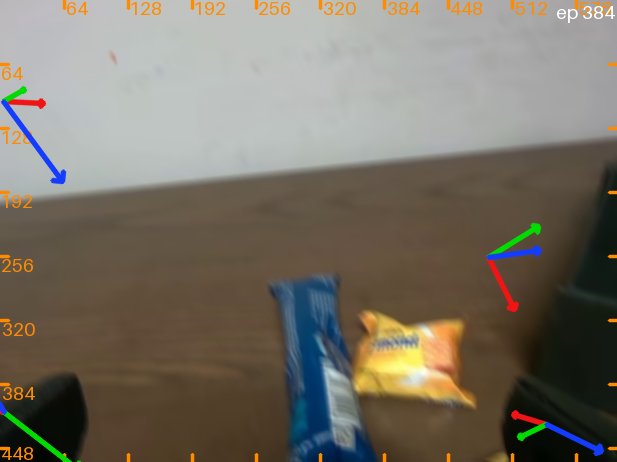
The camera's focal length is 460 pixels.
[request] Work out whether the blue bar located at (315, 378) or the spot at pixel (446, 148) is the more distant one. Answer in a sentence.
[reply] The spot at pixel (446, 148) is farther.
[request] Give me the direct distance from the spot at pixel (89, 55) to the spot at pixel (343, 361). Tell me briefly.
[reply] 48.3cm
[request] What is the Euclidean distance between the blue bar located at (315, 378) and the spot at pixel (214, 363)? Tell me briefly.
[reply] Best guess: 10.0cm.
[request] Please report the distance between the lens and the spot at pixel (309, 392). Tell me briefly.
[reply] About 25.0cm from the camera.
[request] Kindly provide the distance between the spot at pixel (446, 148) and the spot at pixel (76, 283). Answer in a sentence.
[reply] It's about 47.3cm.
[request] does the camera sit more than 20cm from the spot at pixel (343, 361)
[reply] Yes.
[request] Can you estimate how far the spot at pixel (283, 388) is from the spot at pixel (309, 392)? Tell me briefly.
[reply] roughly 5.8cm
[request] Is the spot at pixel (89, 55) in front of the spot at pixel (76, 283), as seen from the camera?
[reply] No.
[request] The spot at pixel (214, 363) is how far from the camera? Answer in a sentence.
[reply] I'd say 32.6cm.
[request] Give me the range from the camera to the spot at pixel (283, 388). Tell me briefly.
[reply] About 30.3cm from the camera.
